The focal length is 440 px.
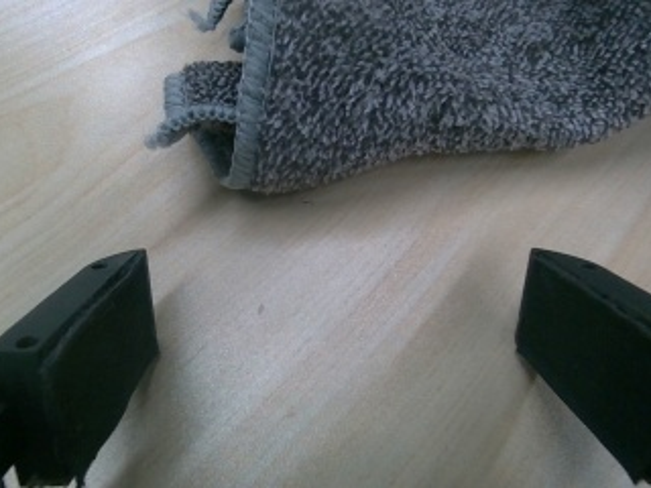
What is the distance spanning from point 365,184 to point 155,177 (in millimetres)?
58

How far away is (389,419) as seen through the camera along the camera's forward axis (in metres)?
0.095

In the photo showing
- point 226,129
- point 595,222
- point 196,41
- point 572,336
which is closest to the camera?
point 572,336

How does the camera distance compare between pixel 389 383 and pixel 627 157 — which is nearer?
pixel 389 383

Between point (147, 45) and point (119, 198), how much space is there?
0.062 metres

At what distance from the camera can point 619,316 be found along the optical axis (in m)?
0.070

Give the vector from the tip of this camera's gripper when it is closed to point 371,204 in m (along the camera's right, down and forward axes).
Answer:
(0.011, -0.018, 0.006)

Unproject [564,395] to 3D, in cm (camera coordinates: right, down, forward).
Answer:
(4.2, 2.7, 8.1)

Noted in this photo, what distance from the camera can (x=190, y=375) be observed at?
0.314 feet

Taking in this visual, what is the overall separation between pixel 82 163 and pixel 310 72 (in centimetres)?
7.2

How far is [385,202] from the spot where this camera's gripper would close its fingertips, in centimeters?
2.5

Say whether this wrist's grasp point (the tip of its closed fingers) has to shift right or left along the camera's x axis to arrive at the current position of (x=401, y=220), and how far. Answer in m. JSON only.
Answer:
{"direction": "right", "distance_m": 0.019}

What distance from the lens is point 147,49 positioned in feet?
0.472

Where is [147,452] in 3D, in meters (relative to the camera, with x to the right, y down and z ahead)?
(-0.036, 0.043, 0.088)

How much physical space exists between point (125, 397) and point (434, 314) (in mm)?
69

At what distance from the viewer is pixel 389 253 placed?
0.114 meters

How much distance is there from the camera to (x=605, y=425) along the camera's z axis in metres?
0.073

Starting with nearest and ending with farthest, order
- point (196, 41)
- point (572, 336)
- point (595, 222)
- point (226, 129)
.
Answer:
point (572, 336)
point (226, 129)
point (595, 222)
point (196, 41)

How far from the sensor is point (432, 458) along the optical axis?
0.092 m

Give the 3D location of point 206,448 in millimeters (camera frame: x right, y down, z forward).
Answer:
(-25, 42, 89)

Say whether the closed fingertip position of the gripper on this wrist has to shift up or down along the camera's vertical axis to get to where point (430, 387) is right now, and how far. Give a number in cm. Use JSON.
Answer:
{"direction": "down", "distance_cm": 2.4}

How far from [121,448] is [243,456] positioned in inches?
0.99

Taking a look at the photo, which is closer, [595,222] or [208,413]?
[208,413]

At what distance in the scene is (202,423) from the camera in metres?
0.091

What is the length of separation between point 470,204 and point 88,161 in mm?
107

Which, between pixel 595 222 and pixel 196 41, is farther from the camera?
pixel 196 41

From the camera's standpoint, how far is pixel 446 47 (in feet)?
0.354
